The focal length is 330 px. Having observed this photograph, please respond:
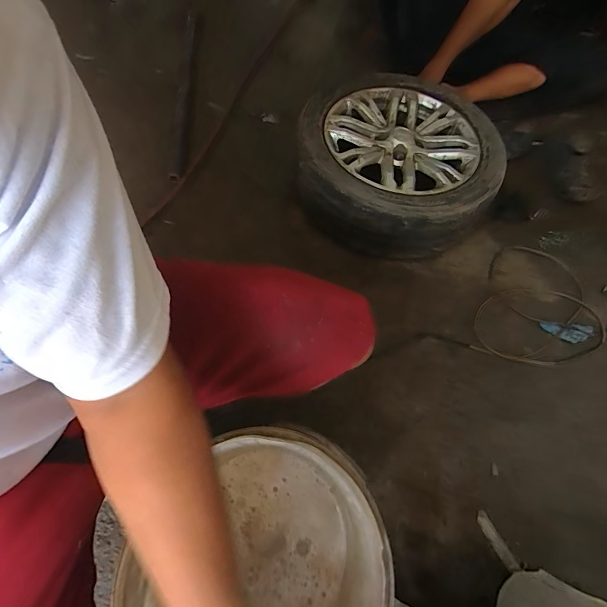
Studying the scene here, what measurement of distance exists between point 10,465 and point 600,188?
59.64 inches

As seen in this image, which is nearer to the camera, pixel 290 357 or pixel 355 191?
pixel 290 357

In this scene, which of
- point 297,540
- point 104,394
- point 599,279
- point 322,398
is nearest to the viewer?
point 104,394

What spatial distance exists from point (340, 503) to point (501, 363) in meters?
0.52

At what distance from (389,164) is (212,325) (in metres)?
0.68

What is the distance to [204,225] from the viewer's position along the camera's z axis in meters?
0.97

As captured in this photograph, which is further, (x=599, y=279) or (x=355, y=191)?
(x=599, y=279)

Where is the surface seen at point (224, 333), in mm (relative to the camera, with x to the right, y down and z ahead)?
(-100, 38, 423)

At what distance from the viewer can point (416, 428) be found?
73.6cm

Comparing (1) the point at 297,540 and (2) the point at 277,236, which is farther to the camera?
(2) the point at 277,236

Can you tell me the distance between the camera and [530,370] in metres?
0.80

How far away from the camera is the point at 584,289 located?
909 millimetres

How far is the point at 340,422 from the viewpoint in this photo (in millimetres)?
730

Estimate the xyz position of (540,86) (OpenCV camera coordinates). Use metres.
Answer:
(0.864, -0.792, 1.218)

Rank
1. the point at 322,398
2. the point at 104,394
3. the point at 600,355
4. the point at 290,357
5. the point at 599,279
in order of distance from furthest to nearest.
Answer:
the point at 599,279 → the point at 600,355 → the point at 322,398 → the point at 290,357 → the point at 104,394

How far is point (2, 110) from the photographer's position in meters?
0.14

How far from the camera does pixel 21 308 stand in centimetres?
18.6

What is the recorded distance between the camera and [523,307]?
2.852 ft

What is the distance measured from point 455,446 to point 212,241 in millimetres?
820

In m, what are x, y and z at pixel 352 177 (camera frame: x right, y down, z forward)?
(0.118, -0.303, 0.798)

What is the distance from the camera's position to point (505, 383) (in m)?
0.78

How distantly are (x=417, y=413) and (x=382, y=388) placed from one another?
94 millimetres

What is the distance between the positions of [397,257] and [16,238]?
844 millimetres
